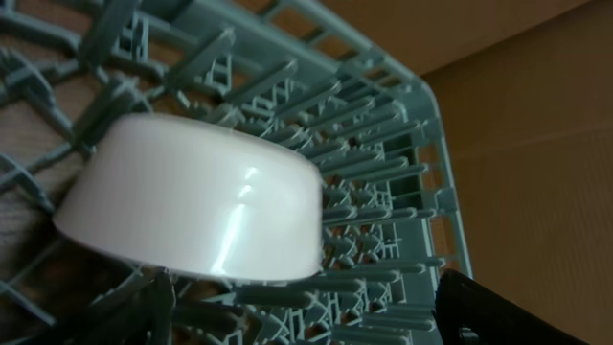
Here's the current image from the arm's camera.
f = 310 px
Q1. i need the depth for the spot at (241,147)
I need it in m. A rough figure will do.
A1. 0.11 metres

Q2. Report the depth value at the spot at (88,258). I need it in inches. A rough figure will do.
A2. 7 inches

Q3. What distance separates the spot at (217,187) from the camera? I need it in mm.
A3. 105 millimetres

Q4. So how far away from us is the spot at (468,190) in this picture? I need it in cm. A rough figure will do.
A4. 58 centimetres

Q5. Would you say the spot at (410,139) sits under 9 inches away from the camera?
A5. no

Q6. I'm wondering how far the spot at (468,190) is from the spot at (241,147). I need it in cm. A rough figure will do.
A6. 58 centimetres

